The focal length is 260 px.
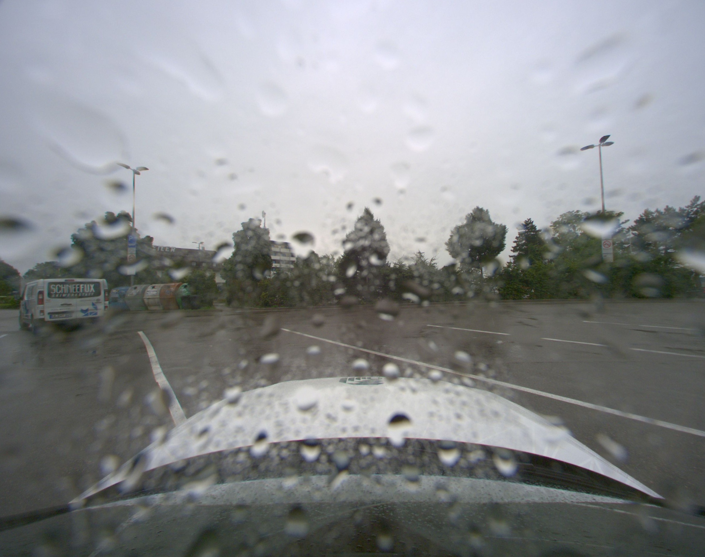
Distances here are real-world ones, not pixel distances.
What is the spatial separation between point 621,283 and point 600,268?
8.07 feet

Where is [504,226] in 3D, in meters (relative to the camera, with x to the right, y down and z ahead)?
(9.52, -3.19, 17.02)

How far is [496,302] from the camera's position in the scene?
50.0 ft

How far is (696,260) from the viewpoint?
56.0 feet

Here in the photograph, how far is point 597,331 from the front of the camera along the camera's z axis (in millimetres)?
6787

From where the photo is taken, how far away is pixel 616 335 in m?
6.24

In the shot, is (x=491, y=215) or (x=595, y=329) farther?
(x=491, y=215)

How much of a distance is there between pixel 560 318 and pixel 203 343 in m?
18.9

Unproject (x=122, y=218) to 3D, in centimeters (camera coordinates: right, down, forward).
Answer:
(-1921, -473, 2155)

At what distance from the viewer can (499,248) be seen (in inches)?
675

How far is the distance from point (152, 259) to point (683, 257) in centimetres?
4009

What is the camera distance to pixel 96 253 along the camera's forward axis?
19.4m

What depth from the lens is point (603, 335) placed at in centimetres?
637

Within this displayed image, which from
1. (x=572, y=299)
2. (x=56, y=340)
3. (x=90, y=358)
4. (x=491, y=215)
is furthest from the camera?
(x=491, y=215)

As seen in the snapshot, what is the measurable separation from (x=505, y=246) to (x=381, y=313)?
34.3ft

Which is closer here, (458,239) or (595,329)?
(595,329)

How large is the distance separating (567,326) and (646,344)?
7.13 feet

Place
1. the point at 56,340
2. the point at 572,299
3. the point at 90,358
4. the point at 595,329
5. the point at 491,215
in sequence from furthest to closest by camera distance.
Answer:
the point at 491,215
the point at 572,299
the point at 90,358
the point at 56,340
the point at 595,329

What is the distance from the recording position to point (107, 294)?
10462mm

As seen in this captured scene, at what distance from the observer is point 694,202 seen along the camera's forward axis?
32986 millimetres

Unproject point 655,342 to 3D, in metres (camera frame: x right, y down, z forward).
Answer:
(6.24, 1.36, 5.53)

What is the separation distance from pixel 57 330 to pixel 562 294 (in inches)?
981

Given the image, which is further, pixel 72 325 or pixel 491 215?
pixel 491 215
